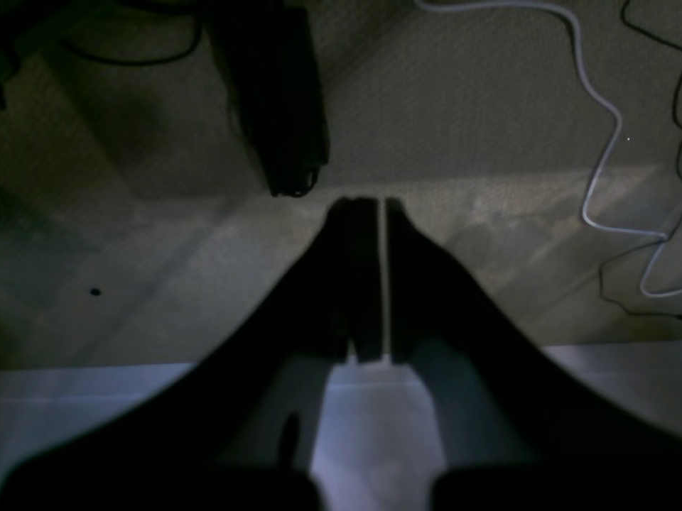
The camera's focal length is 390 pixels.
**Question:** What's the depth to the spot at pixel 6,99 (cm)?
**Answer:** 61.8 cm

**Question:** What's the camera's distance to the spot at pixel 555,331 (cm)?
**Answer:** 104.6 cm

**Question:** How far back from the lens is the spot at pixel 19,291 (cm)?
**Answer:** 95.3 cm

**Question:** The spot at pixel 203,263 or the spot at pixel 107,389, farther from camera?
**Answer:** the spot at pixel 107,389

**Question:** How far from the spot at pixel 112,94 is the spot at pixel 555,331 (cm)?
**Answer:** 113.5 cm

